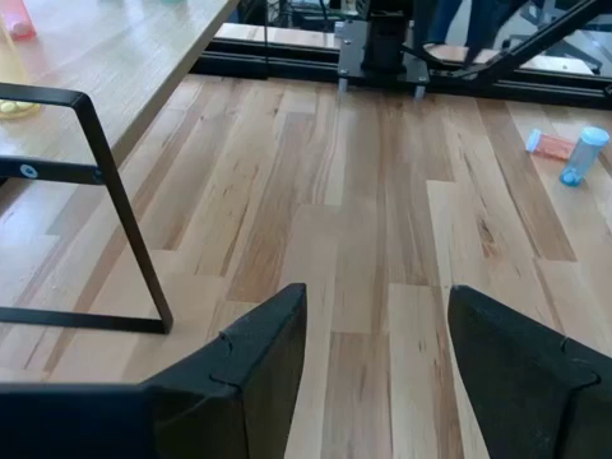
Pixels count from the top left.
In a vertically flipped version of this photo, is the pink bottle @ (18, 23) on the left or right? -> Left
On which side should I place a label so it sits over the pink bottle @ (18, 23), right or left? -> Left
